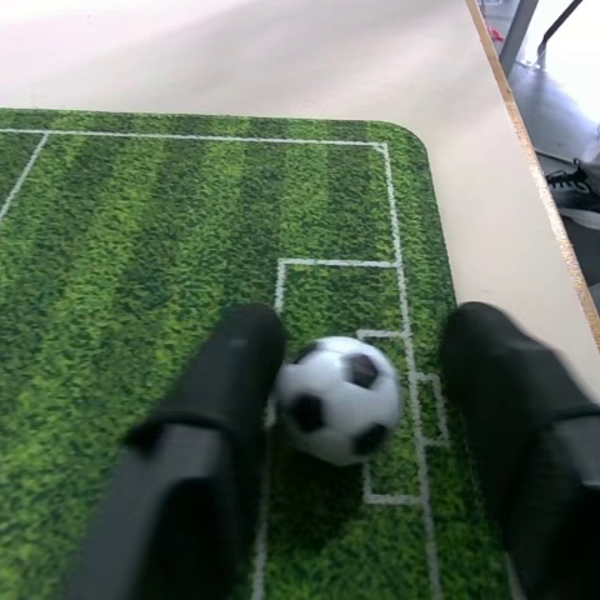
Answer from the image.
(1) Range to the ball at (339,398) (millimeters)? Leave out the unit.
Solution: 87
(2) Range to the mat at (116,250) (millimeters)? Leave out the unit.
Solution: 129
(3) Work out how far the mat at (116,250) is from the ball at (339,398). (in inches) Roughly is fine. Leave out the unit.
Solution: 3
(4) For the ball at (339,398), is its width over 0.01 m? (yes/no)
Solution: Yes
